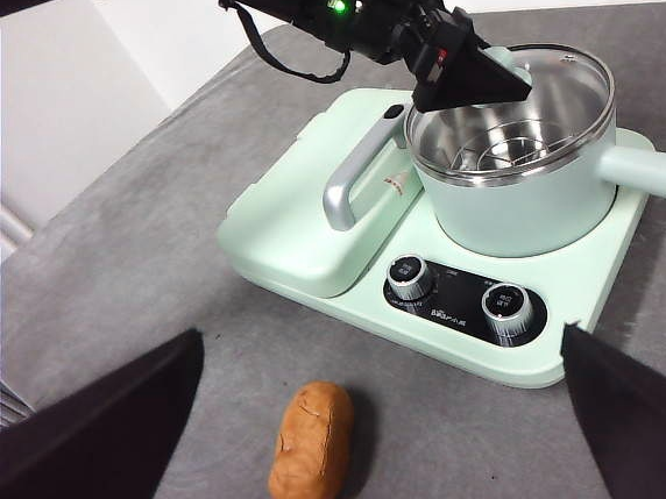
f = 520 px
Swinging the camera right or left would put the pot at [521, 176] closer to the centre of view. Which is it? Right
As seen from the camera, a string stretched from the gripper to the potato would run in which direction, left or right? Left
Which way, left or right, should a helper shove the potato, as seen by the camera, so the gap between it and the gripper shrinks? Right
